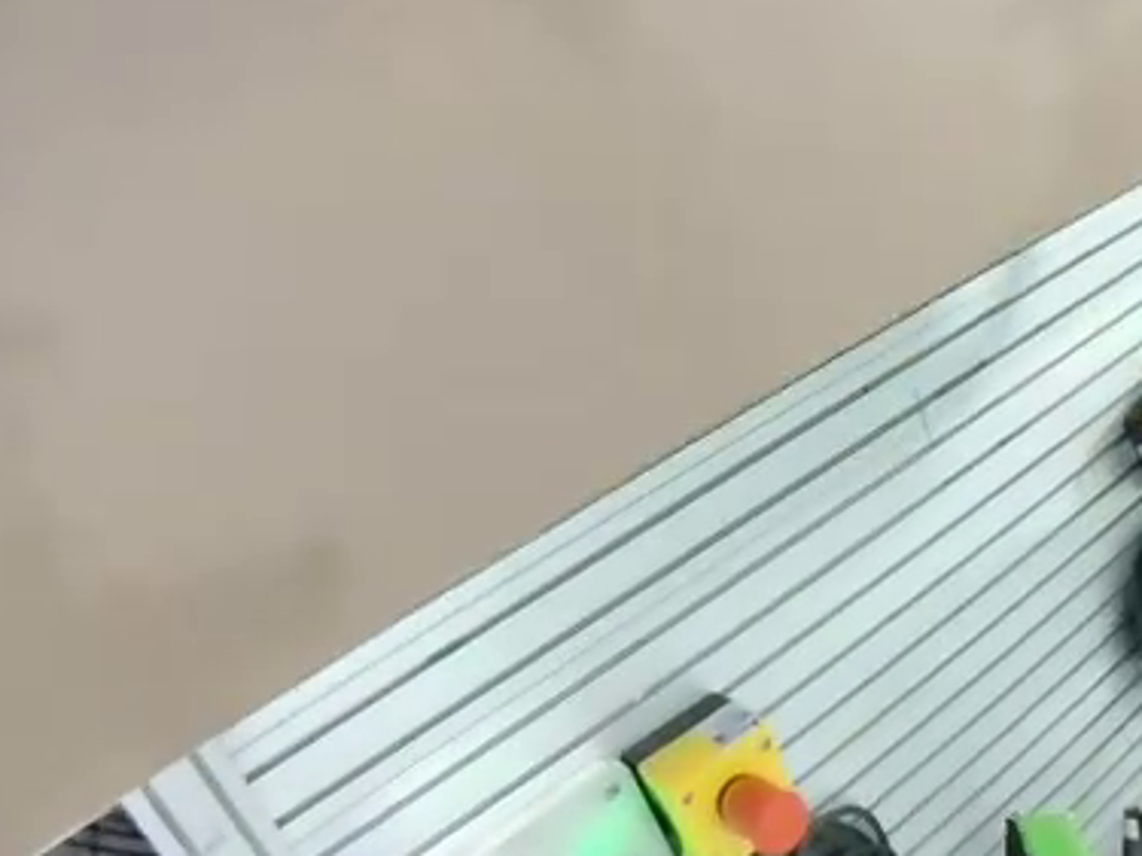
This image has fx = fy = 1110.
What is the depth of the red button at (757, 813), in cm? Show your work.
True size ~ 4.9 cm
Opposite edges: (723, 796), (802, 836)
Size in pixels = sqrt((802 - 723)**2 + (836 - 796)**2) = 89 px
Distance = focal length * true size / size in pixels = 1110 * 4.9 / 89 = 61.1 cm
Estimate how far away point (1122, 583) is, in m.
0.875
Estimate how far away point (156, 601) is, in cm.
35.8
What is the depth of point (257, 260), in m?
0.354
